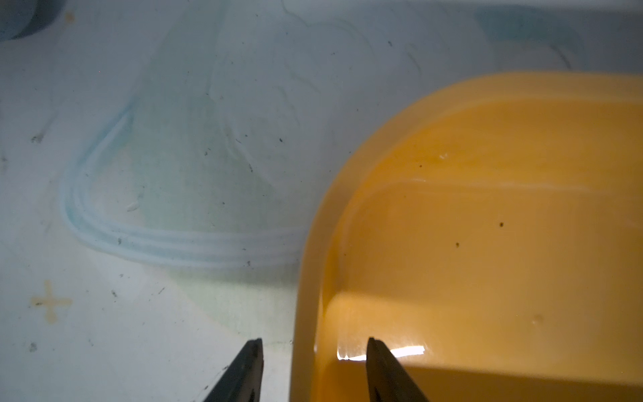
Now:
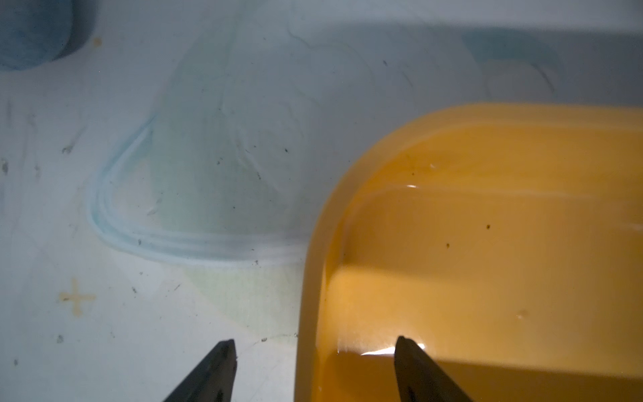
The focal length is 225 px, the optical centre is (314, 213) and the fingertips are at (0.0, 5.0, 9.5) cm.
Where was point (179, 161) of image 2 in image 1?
[162, 152]
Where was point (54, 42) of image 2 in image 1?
[17, 14]
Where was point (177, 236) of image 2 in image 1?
[161, 234]
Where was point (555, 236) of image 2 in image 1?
[572, 234]
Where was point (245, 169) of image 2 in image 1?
[235, 160]
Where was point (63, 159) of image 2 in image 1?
[33, 150]
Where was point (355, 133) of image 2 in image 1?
[357, 121]
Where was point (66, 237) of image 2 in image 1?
[38, 236]
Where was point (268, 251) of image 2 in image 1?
[261, 251]
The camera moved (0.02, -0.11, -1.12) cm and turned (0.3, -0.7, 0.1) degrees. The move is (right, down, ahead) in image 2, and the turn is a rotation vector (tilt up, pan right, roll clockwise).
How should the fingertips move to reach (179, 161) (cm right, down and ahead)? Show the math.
In image 1: (162, 152)
Lens distortion: small
Corrected for the turn = (162, 152) rotated by (-0.3, 0.7, -0.1) degrees = (166, 154)
Parallax in x = 166 - 179 = -13 px
Pixels from centre = 166 - 314 = -148 px
Depth = (focal length * move right - pixels from centre * move ahead) / parallax = (225 * 0.02 - (-148) * (-1.12)) / (-13) = (4.5 - 165.76) / (-13) = -161.26 / (-13) = 12.4 cm
Right of the camera ≈ -7.4 cm
Down from the camera ≈ -2.7 cm
Offset = (right, down, depth) - fingertips = (-7.4, -2.7, 12.4) - (0.0, 5.0, 9.5) = (-7.4, -7.7, 2.9) cm
If I closed now, would that point be between the fingertips? no
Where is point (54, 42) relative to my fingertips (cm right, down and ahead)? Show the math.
In image 1: (17, 14)
Lens distortion: small
Corrected for the turn = (17, 14) rotated by (-0.3, 0.7, -0.1) degrees = (25, 20)
Parallax in x = 25 - 54 = -29 px
Pixels from centre = 25 - 314 = -289 px
Depth = (focal length * move right - pixels from centre * move ahead) / parallax = (225 * 0.02 - (-289) * (-1.12)) / (-29) = (4.5 - 323.68) / (-29) = -319.18 / (-29) = 11.0 cm
Right of the camera ≈ -12.6 cm
Down from the camera ≈ -7.9 cm
Offset = (right, down, depth) - fingertips = (-12.6, -7.9, 11.0) - (0.0, 5.0, 9.5) = (-12.6, -12.9, 1.5) cm
If I closed now, would that point be between the fingertips? no
